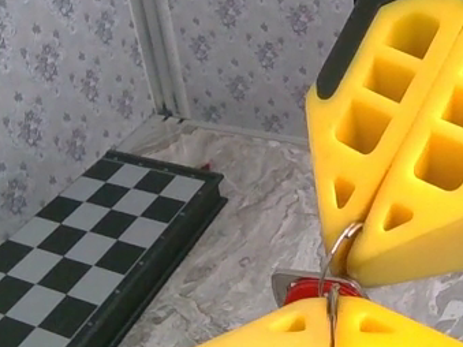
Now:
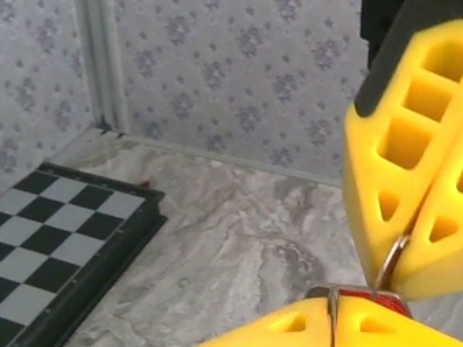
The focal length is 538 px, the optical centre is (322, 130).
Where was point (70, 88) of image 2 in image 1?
[131, 77]
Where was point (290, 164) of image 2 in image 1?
hidden
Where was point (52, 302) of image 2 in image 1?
[121, 283]
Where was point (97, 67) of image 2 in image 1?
[155, 55]
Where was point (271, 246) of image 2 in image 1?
hidden
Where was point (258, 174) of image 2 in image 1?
hidden
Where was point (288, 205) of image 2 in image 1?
hidden
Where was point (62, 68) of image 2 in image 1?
[121, 59]
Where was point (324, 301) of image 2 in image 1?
on the gripper
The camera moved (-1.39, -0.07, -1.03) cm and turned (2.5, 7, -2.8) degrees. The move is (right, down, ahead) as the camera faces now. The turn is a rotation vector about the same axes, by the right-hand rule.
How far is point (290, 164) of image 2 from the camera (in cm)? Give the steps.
In image 1: hidden, so can't triangulate
Depth ≈ 87.8 cm
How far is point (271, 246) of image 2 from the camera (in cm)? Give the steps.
In image 1: hidden, so can't triangulate
Depth ≈ 65.6 cm
